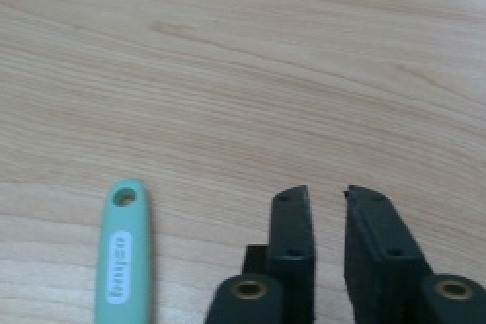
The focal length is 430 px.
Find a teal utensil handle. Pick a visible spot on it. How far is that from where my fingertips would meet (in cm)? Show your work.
Where the fingertips would meet: at (325, 219), depth: about 11.2 cm
Teal utensil handle: at (123, 256), depth: about 13.7 cm
Ahead = object depth - fingertip depth = 13.7 - 11.2 = 2.5 cm
Right of the fingertips: about -6.3 cm
Down from the fingertips: about 1.4 cm
Straight-line distance = sqrt(ahead^2 + right^2 + down^2) = sqrt(2.5^2 + (-6.3)^2 + 1.4^2) = 6.9 cm
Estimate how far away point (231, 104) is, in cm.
17.8
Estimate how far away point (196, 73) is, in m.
0.19
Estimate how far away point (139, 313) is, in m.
0.13
